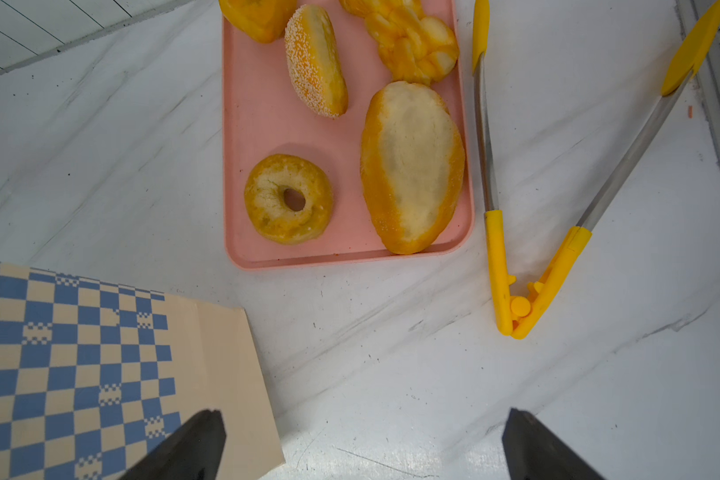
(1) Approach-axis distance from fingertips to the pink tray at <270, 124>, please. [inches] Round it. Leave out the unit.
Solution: 12
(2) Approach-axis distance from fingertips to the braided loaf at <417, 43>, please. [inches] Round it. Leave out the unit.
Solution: 11
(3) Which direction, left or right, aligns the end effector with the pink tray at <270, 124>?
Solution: left
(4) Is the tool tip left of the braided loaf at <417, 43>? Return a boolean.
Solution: True
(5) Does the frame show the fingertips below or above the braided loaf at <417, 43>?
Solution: Below
